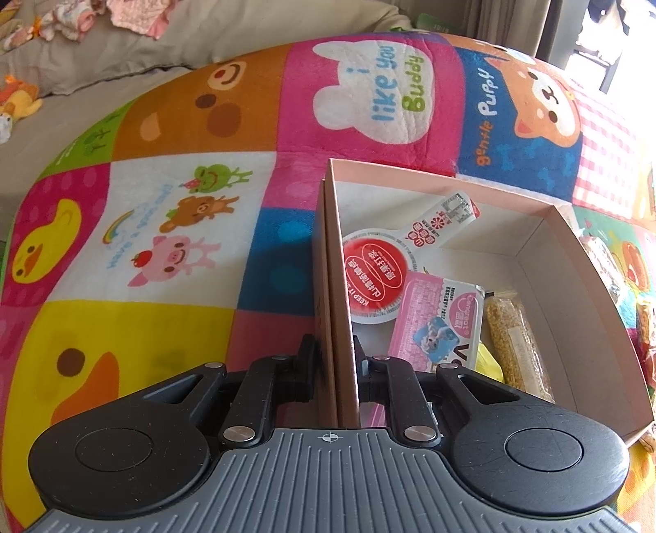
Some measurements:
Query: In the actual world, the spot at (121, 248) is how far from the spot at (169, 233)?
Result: 4.9 cm
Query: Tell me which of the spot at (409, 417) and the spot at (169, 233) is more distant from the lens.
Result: the spot at (169, 233)
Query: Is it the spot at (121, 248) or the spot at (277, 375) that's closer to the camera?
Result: the spot at (277, 375)
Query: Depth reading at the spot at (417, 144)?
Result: 30.2 cm
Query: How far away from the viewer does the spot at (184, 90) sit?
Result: 27.0 cm
